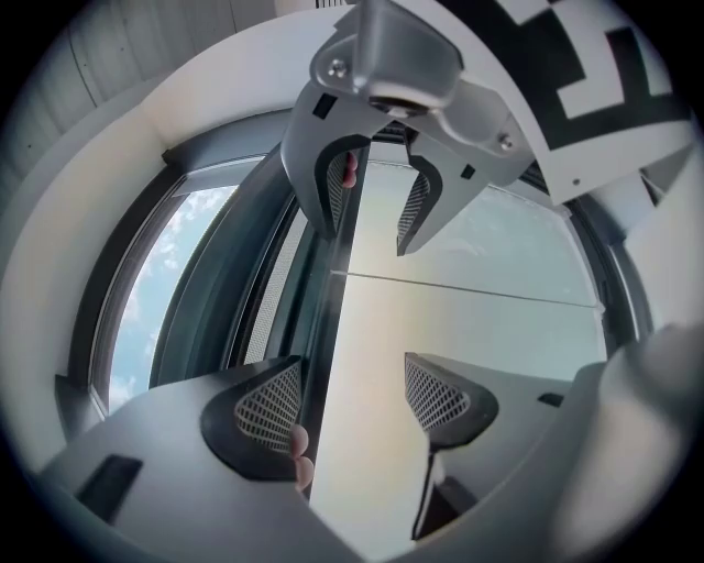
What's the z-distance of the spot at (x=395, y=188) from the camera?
Roughly 0.301 metres from the viewpoint.
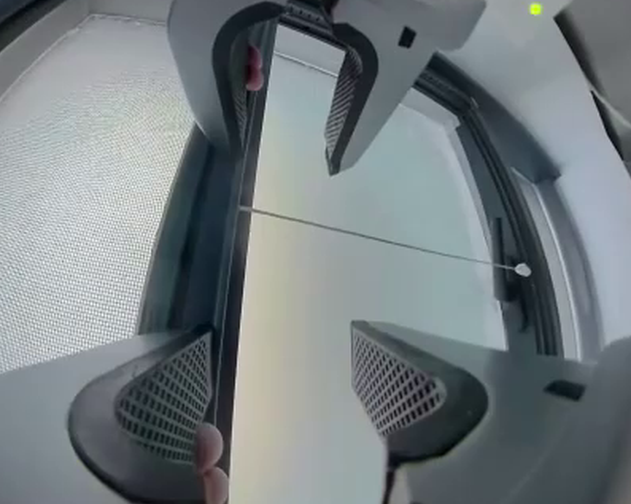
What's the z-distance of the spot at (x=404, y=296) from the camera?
Roughly 0.268 metres from the viewpoint.
